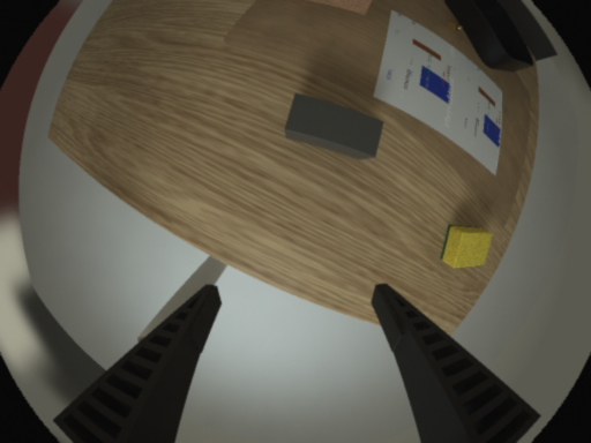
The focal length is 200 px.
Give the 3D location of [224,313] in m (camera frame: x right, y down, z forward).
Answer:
(-0.482, 0.623, 1.208)

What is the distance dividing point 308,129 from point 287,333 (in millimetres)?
1380

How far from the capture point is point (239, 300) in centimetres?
118.0

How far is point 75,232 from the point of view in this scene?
107.0 cm

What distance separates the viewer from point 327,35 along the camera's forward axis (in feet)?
0.655

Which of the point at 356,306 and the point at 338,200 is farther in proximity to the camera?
the point at 356,306

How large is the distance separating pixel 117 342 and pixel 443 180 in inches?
118.45

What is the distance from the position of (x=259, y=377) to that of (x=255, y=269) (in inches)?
69.23

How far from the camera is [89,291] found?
1.224 metres

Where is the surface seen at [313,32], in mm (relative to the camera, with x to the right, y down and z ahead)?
(26, -273, 199)

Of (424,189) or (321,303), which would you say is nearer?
(424,189)

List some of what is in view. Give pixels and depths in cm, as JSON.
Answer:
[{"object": "block", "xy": [333, 127], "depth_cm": 18.8}, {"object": "sponge", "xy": [465, 246], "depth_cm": 23.6}]

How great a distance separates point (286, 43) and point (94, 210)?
1.804 meters

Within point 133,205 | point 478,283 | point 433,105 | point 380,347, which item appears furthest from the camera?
point 380,347

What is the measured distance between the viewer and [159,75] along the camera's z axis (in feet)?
0.680

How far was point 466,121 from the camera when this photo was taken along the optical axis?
0.225m

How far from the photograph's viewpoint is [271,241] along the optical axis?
0.272 meters

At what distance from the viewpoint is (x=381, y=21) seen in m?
0.187
